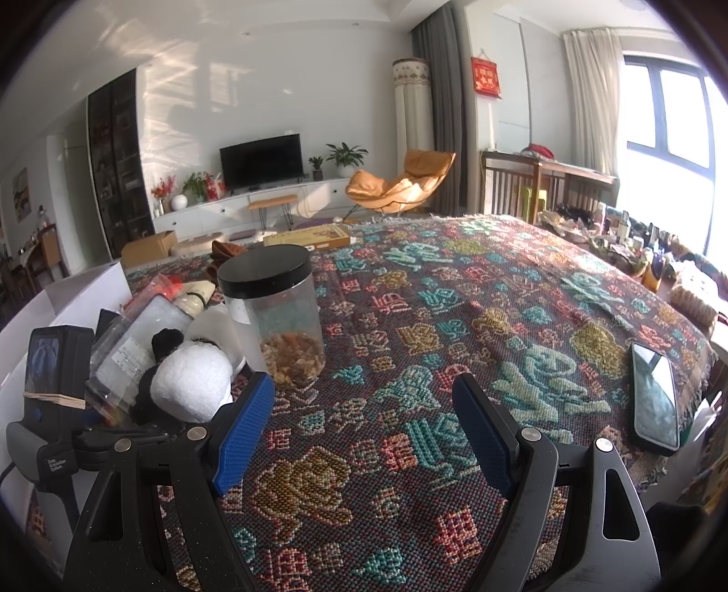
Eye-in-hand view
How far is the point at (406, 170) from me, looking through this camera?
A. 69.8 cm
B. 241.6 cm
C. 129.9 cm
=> B.
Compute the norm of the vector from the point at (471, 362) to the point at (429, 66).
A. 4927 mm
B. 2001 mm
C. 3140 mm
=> C.
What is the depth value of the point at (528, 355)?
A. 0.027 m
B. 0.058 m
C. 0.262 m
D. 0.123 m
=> C.
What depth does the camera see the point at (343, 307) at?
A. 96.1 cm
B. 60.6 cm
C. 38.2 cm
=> C.
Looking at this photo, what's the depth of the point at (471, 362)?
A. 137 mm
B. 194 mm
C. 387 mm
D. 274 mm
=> D.
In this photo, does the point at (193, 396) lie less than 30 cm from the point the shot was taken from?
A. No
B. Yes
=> B.
